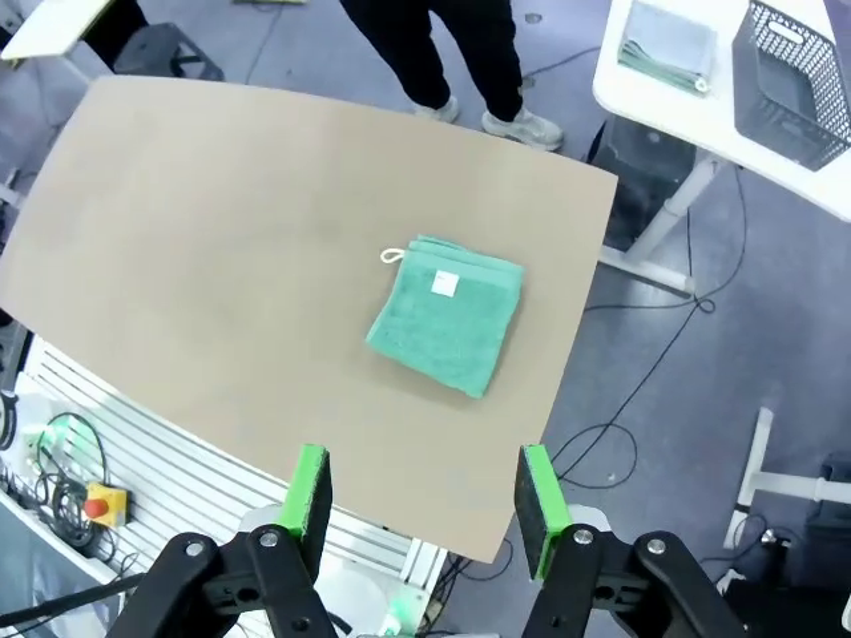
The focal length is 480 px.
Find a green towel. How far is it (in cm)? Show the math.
Location: (442, 324)
Edges: (422, 373), (475, 252)
Size in the image = sqrt((475 - 422)^2 + (373 - 252)^2) = 132 px
Actual size: about 18.2 cm
Distance = focal length * actual size / size in the image = 480 * 18.2 / 132 = 66.2 cm
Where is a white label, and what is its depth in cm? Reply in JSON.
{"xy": [444, 285], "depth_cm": 65.1}
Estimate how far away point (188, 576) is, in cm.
8.4
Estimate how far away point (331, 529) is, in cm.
75.2
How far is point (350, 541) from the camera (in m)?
0.744
